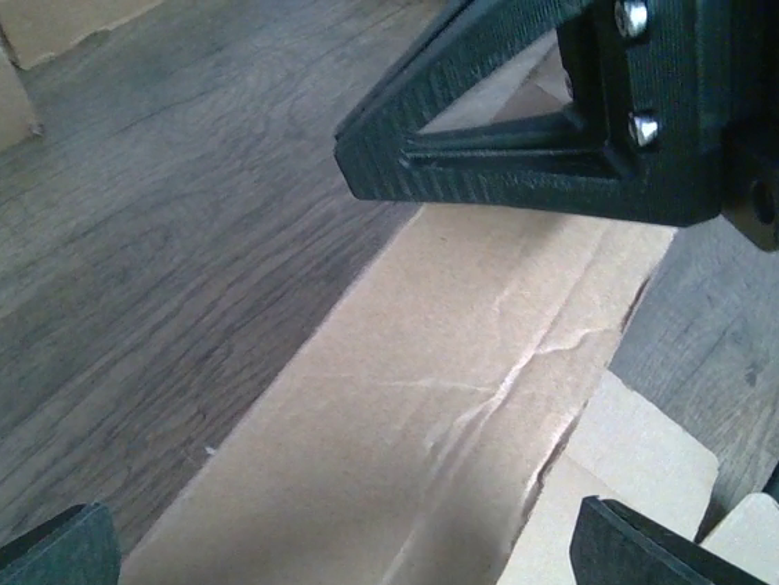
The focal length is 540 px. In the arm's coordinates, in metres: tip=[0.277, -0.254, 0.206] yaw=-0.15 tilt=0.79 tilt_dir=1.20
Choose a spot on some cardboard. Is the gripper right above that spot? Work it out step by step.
Cardboard: at (347, 528)
Where the gripper would land: (336, 533)
Gap right in the image ≈ 0.003 m
Gap up in the image ≈ 0.000 m
Image right, in the arm's axes = (cos(yaw), sin(yaw)) = (cos(-0.15), sin(-0.15)) = (0.989, -0.149)
Image up, in the arm's axes = (-sin(yaw), cos(yaw)) = (0.149, 0.989)
Move = gap right × image right + gap up × image up = 0.003 × (0.989, -0.149) + 0.000 × (0.149, 0.989) = (0.003, 0.000) m
Target = tip + move = (0.277, -0.254) + (0.003, 0.000) = (0.280, -0.254) m
Length of the move = √(0.003² + 0.000²) = 0.003 m
Lined up (within 0.02 m)? 0.003 < 0.02, so yes
